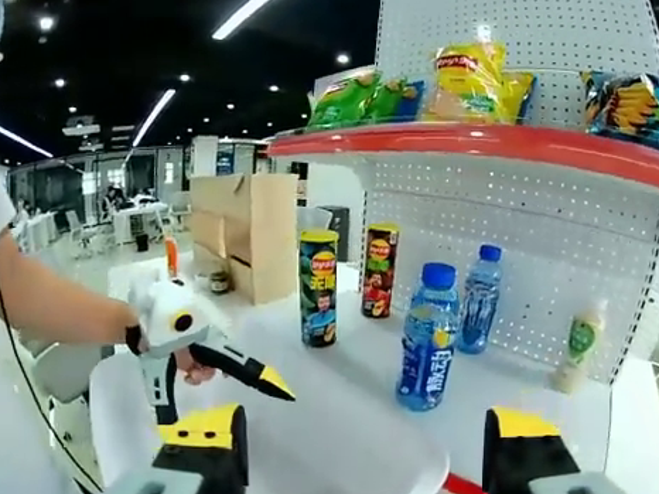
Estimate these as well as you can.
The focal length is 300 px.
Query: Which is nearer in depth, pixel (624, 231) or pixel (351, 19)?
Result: pixel (624, 231)
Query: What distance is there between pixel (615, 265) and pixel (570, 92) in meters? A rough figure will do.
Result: 0.33
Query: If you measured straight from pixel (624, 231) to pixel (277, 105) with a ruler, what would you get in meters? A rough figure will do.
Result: 5.21
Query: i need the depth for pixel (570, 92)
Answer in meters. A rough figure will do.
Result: 0.36
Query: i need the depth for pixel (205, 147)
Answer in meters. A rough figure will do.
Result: 6.72
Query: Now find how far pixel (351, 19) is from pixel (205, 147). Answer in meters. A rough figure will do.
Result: 5.59
